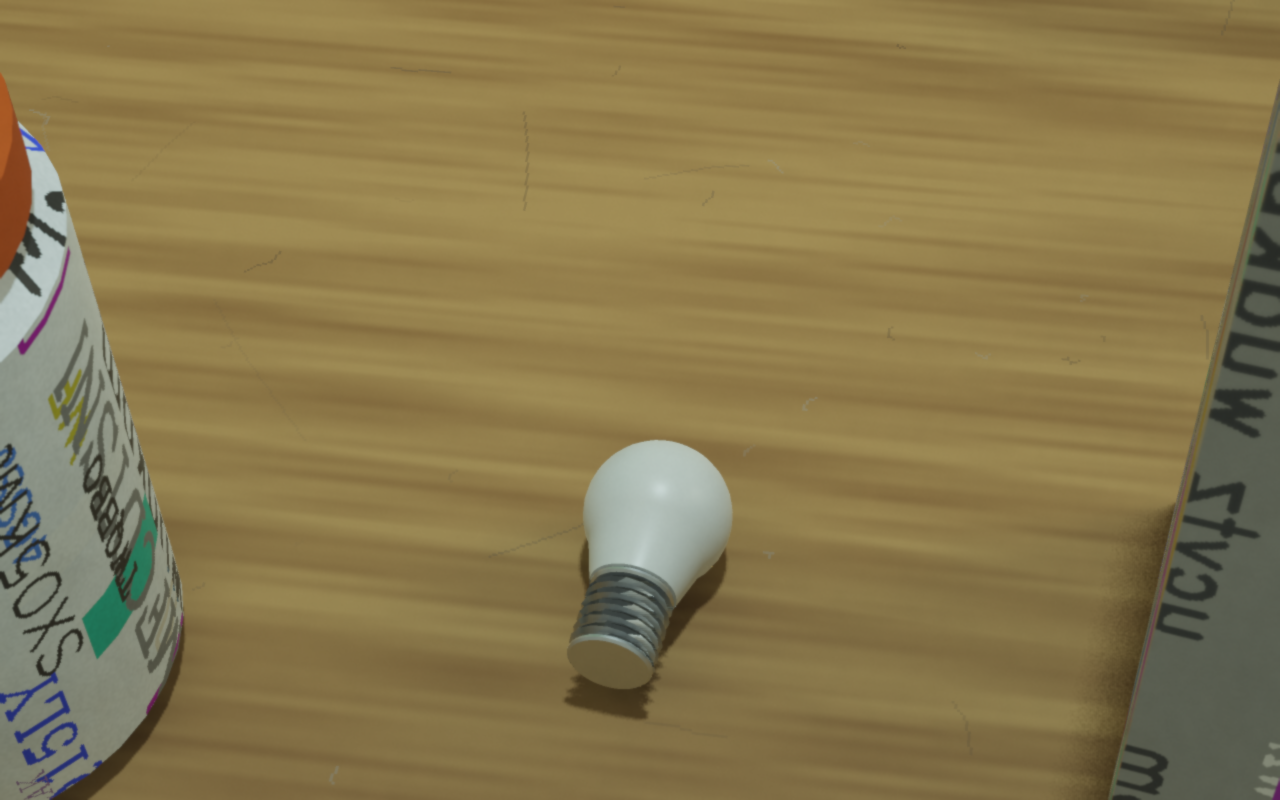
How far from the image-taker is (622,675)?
358 millimetres

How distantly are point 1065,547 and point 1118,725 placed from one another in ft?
0.11

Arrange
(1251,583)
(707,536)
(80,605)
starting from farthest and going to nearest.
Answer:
(707,536)
(80,605)
(1251,583)

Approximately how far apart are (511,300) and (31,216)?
0.13m

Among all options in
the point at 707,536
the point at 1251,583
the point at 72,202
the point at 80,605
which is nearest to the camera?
the point at 1251,583

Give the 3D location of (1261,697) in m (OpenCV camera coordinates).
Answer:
(0.071, 0.034, 0.269)

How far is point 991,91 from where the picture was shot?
0.45m

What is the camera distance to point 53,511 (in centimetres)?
31.6

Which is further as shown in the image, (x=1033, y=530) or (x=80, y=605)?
(x=1033, y=530)

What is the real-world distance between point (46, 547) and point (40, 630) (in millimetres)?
15

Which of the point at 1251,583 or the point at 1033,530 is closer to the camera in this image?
the point at 1251,583

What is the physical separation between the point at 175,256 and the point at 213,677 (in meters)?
0.09

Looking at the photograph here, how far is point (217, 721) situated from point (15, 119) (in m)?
0.11

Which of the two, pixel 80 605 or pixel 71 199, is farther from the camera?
pixel 71 199

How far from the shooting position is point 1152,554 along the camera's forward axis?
38.2 centimetres

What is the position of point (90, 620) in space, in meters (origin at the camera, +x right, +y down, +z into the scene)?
(-0.078, 0.031, 0.335)

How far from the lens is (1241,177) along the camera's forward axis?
0.44m

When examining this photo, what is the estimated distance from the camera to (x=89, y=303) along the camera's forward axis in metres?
0.32

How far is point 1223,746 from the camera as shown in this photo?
0.914 feet

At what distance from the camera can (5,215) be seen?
0.29m

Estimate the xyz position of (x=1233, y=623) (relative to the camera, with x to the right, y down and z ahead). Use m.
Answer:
(0.066, 0.025, 0.260)

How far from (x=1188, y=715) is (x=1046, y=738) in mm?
86

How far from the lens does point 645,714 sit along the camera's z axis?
36.5cm
